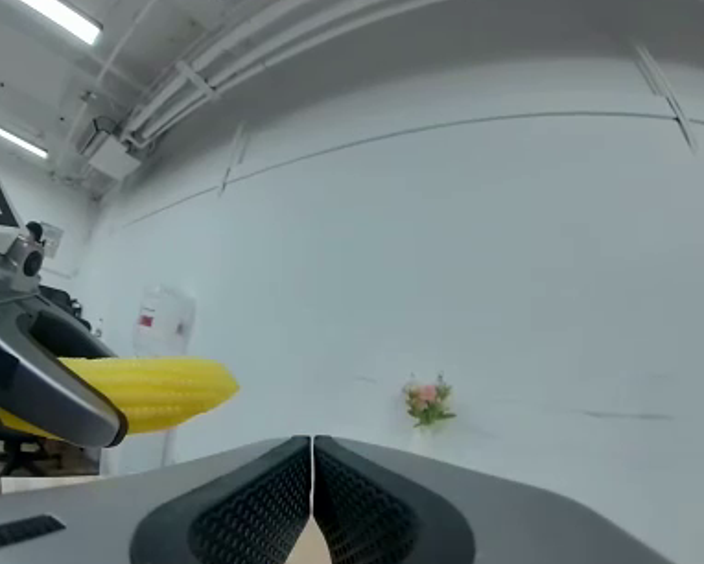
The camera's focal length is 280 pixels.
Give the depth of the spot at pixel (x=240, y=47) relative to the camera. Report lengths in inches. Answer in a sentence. The spot at pixel (x=240, y=47) appears at a camera distance of 51.1 inches.
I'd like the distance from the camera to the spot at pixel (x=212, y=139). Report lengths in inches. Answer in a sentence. In camera coordinates, the spot at pixel (x=212, y=139) has a depth of 79.8 inches.
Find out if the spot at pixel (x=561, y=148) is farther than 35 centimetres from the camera Yes
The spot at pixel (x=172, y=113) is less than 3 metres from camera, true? Yes
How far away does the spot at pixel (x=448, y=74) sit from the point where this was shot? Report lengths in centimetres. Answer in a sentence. The spot at pixel (x=448, y=74) appears at a camera distance of 114.1 centimetres.
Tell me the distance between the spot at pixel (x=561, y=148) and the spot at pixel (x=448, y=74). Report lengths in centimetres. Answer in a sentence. The distance of the spot at pixel (x=561, y=148) from the spot at pixel (x=448, y=74) is about 65.9 centimetres.
